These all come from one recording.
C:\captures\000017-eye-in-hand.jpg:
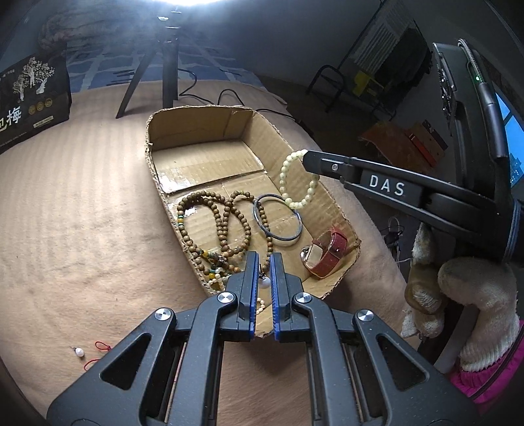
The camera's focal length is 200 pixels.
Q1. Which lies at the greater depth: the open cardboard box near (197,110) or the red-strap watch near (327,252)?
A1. the open cardboard box

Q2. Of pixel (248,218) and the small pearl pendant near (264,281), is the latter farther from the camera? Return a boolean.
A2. false

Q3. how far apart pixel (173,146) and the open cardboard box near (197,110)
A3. 6.1 cm

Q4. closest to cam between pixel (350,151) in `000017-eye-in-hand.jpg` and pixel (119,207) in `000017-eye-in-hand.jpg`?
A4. pixel (119,207) in `000017-eye-in-hand.jpg`

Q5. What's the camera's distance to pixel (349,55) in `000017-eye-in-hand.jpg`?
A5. 124.8 cm

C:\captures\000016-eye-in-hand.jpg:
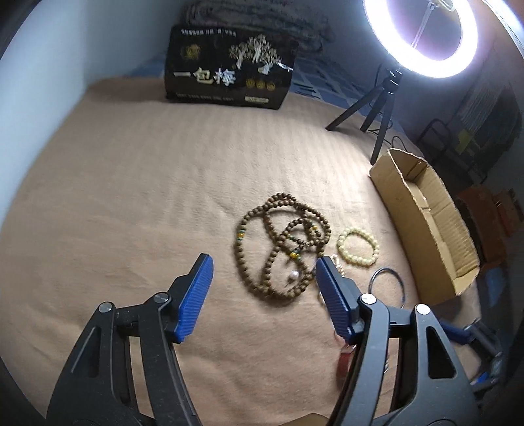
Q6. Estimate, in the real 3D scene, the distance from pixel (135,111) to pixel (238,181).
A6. 24.6 cm

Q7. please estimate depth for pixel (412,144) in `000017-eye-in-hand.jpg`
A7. 128.0 cm

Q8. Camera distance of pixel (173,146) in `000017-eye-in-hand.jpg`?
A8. 25.6 cm

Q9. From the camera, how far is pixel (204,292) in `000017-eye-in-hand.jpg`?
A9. 17.8 cm

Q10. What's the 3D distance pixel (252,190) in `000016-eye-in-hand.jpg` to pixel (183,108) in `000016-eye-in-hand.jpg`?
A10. 21.7 cm

